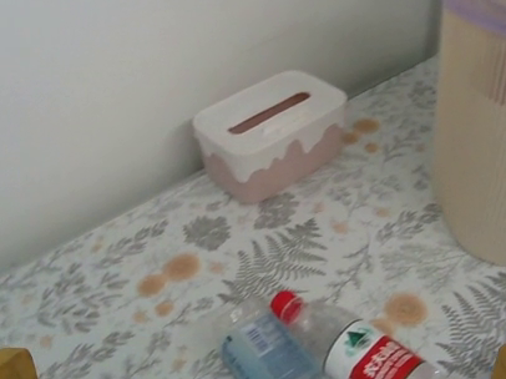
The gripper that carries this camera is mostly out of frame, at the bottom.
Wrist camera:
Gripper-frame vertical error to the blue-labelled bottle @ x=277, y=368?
Shift 24.0 centimeters down.
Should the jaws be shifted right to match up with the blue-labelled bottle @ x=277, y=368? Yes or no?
Yes.
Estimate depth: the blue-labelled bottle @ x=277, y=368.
40.8 centimeters.
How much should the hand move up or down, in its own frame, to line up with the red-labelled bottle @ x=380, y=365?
Move 22.2 centimeters down.
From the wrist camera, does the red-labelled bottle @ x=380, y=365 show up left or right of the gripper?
The red-labelled bottle @ x=380, y=365? right.
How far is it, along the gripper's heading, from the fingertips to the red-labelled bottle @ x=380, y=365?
About 22.1 centimeters along the axis.
